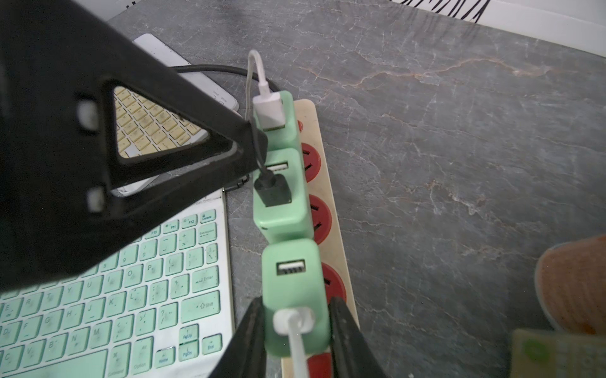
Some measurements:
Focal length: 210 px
- To aim at the green-keyed keyboard seen at x=139, y=318, where should the TCP go, across and up or down? Reply in plain English.
- Centering the claw on the green-keyed keyboard seen at x=139, y=318 means moving it 11.6 cm to the left and 6.2 cm down.
- For pointing straight at the green charger seen at x=291, y=264, is the needed shift up or down in the camera frame? Reply in plain English.
- In the gripper's camera frame, the direction toward the green charger seen at x=291, y=264 is up.
- To get the tool pointing straight at the power strip, which way do I go and by how much? Reply in plain English.
- Lining up the fingers on the power strip means moving them 1.7 cm to the right and 0.7 cm up.
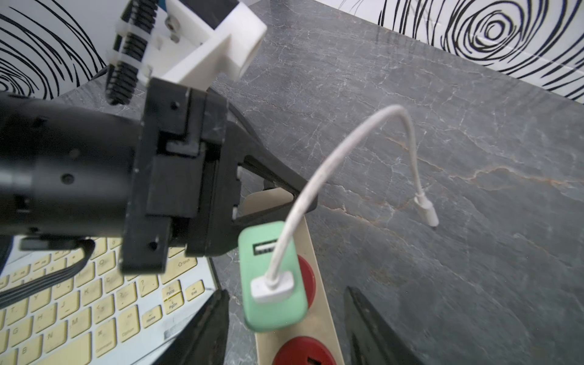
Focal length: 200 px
- To aim at the beige power strip, where should the TCP go, across and up or down? Reply in plain English.
- Centering the claw on the beige power strip means moving it 1.6 cm to the right and 3.3 cm down.
- For pointing straight at the yellow keyboard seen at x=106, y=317, is the needed shift up or down in the camera frame? Reply in plain English.
- In the gripper's camera frame, the direction toward the yellow keyboard is down.
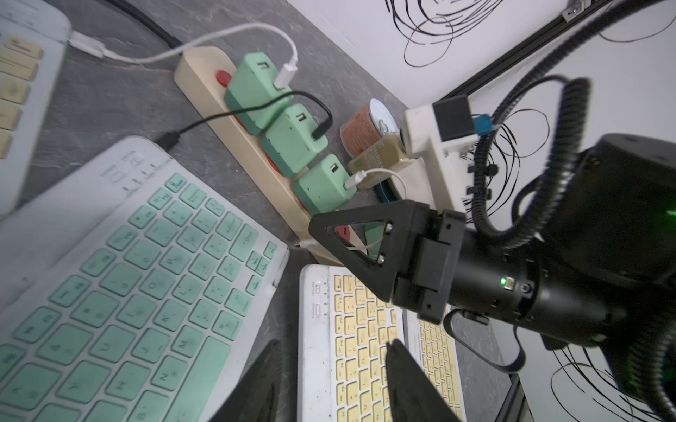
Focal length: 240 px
- To aim at the green charger seen at x=292, y=148, where should the TCP go, across and up or down? Reply in plain English.
- Centering the claw on the green charger seen at x=292, y=148 means moving it 3.6 cm to the left and 4.4 cm up.
- For pointing straight at the power strip, is the needed shift up or down in the camera frame? Reply in plain English.
- In the gripper's camera frame, the direction toward the power strip is up.
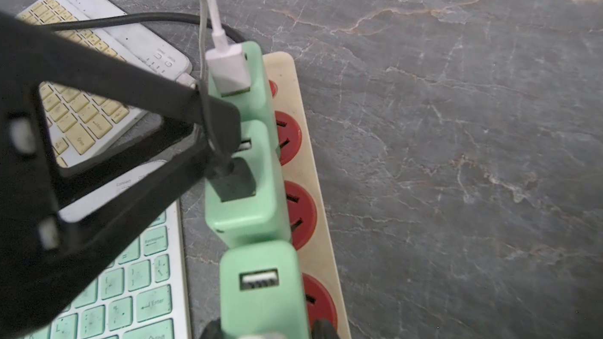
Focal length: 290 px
- To aim at the green charger seen at x=260, y=275, where should the TCP go, across and up or down? Reply in plain English.
- Centering the claw on the green charger seen at x=260, y=275 means moving it 0.3 cm to the left and 2.0 cm up.
